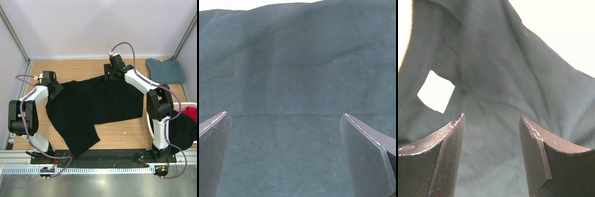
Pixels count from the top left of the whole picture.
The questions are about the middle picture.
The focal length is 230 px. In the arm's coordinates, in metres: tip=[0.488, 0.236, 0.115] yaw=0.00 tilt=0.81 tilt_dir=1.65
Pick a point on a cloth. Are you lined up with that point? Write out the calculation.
Cloth: pixel (287, 57)
Going straight down, the gripper lands at: (292, 102)
Error right in the image ≈ -0.006 m
Error up in the image ≈ 0.048 m
Image right, in the arm's axes = (cos(yaw), sin(yaw)) = (cos(0.00), sin(0.00)) = (1.000, 0.000)
Image up, in the arm's axes = (-sin(yaw), cos(yaw)) = (0.000, 1.000)
Move = error right × image right + error up × image up = -0.006 × (1.000, 0.000) + 0.048 × (0.000, 1.000) = (-0.006, 0.048) m
Target = tip + move = (0.488, 0.236) + (-0.006, 0.048) = (0.482, 0.284) m
Distance to move = √((-0.006)² + 0.048²) = 0.048 m
Lined up (within 0.02 m)? 0.048 ≥ 0.02, so no
